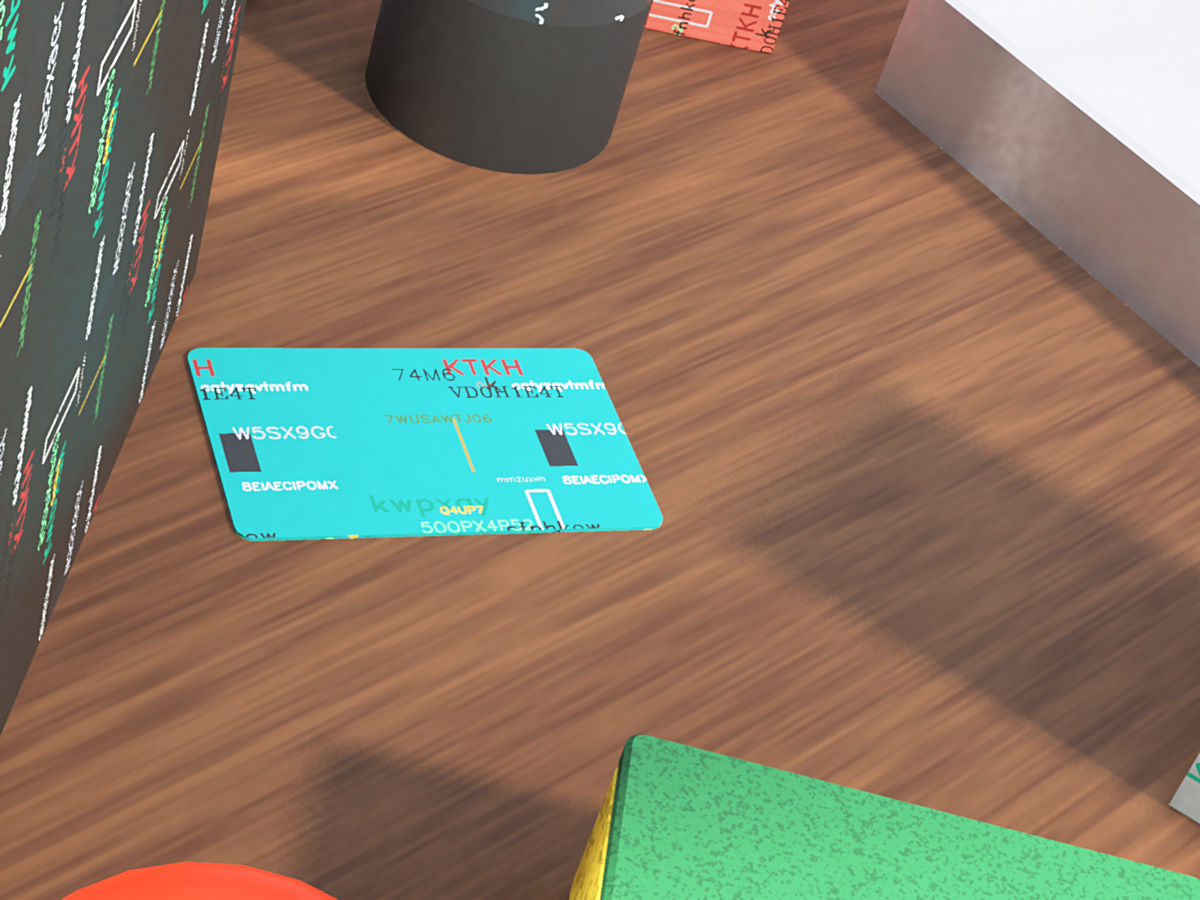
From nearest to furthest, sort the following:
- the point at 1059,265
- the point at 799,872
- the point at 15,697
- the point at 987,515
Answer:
the point at 799,872
the point at 15,697
the point at 987,515
the point at 1059,265

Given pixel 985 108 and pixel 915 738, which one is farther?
pixel 985 108

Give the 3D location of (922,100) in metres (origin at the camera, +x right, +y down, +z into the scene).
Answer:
(0.081, -0.088, 0.633)

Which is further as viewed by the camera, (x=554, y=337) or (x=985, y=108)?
(x=985, y=108)

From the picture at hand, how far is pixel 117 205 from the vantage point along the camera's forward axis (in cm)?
38.3

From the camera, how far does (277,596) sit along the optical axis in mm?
455

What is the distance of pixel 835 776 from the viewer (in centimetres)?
45.7

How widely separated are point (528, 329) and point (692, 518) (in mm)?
61

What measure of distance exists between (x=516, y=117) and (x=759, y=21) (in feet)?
0.327

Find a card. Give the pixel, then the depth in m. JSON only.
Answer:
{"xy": [417, 442], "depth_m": 0.496}

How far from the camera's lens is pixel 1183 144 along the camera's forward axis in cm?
65.9

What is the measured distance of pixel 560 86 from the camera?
56.3 centimetres

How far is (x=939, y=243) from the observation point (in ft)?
1.965

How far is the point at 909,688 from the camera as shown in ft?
1.572

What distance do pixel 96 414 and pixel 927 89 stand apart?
278mm

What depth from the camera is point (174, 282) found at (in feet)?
1.593

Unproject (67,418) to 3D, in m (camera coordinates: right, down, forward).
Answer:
(-0.083, -0.005, 0.391)

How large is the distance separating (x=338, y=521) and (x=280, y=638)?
0.109 ft
